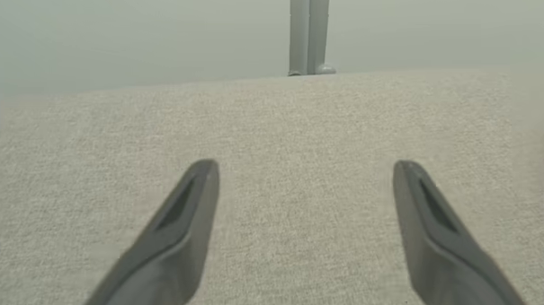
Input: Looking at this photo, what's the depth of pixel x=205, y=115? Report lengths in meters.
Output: About 0.366 meters from the camera.
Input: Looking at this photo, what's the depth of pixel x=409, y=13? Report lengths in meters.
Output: About 0.756 meters from the camera.
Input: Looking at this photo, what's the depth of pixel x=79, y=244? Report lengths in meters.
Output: About 0.243 meters from the camera.
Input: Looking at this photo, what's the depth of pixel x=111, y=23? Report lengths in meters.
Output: About 0.682 meters from the camera.
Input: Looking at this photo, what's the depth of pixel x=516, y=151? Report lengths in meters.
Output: About 0.310 meters from the camera.
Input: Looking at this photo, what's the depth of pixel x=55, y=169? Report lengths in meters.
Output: About 0.303 meters from the camera.
